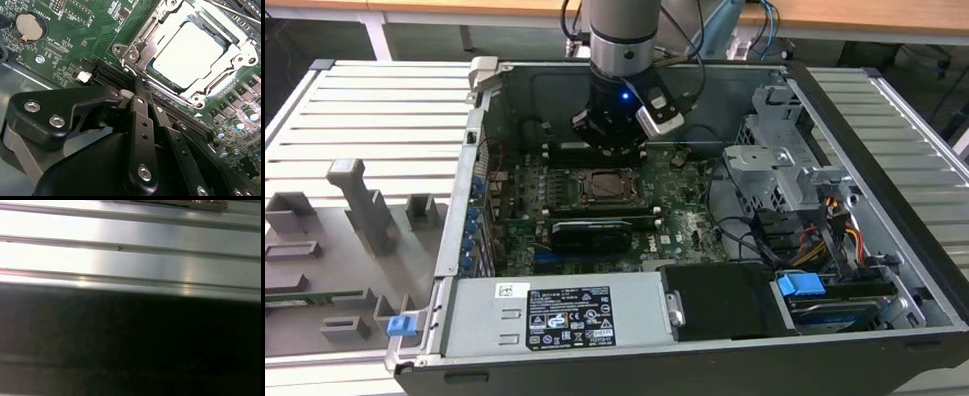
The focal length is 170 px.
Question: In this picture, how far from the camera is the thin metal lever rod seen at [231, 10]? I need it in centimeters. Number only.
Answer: 12

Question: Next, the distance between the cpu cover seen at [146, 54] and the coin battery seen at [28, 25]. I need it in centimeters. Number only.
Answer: 9

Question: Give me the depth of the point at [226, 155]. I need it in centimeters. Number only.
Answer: 19

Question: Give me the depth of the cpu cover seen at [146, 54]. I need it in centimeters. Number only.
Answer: 13

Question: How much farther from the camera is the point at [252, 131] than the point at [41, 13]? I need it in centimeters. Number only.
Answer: 5

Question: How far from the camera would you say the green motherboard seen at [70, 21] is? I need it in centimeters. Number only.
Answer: 13

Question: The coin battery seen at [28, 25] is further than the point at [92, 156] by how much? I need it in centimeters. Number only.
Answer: 6

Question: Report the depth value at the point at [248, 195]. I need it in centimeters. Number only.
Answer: 8

